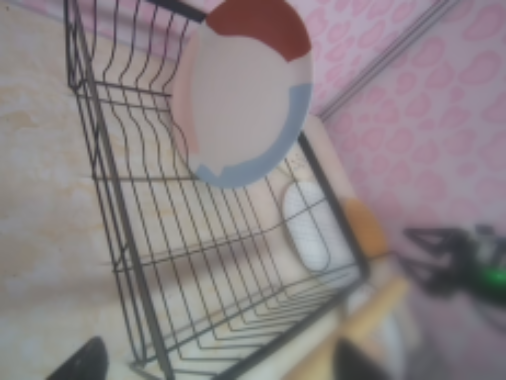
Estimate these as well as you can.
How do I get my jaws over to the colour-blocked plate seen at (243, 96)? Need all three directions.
Right: 45 mm; up: 74 mm; forward: 332 mm
